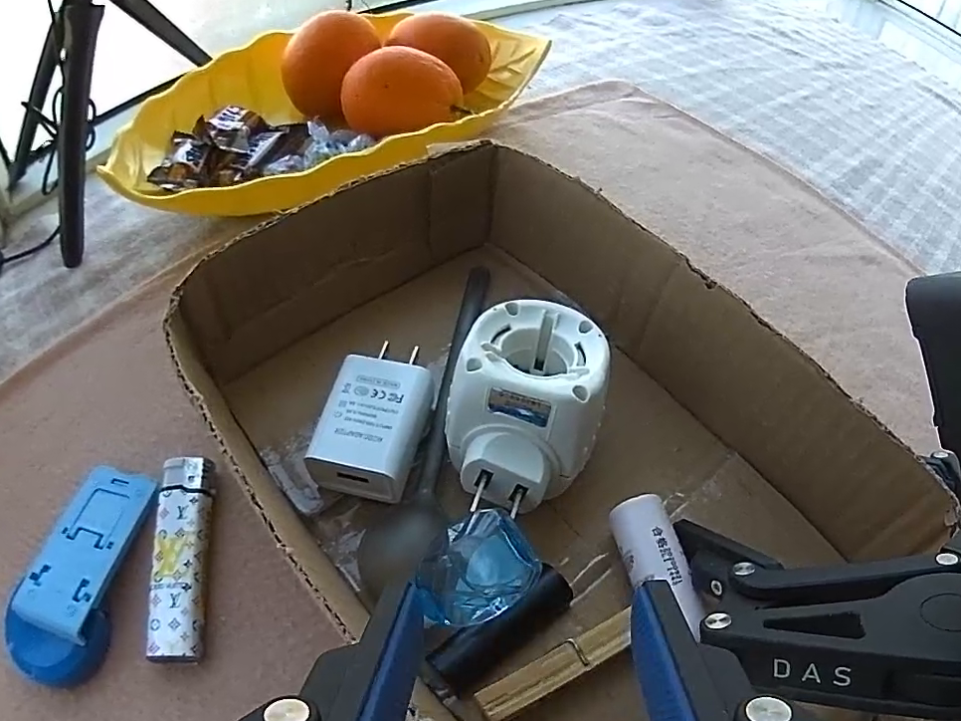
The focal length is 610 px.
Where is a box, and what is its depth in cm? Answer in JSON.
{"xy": [724, 420], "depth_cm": 24.4}
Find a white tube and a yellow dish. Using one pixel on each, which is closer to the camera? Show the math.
White tube: at (641, 529), depth ≈ 20.0 cm
Yellow dish: at (243, 75), depth ≈ 34.7 cm
Compare the depths: 20.0 < 34.7
Answer: white tube
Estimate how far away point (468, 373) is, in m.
0.19
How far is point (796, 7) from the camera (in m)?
0.74
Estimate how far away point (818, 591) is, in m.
0.15
